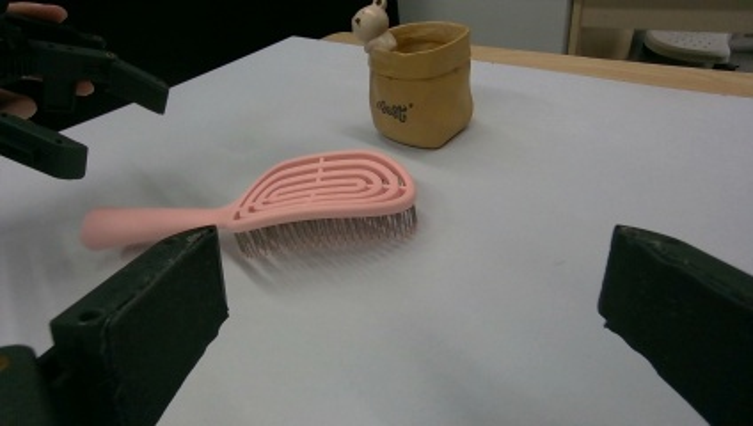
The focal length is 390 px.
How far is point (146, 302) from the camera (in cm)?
6.4
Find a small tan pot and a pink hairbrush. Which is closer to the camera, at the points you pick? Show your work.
Small tan pot: at (420, 82), depth ≈ 27.1 cm
Pink hairbrush: at (332, 199), depth ≈ 22.1 cm
Depths: 22.1 < 27.1
Answer: pink hairbrush
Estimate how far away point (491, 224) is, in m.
0.23
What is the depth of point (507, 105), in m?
0.34
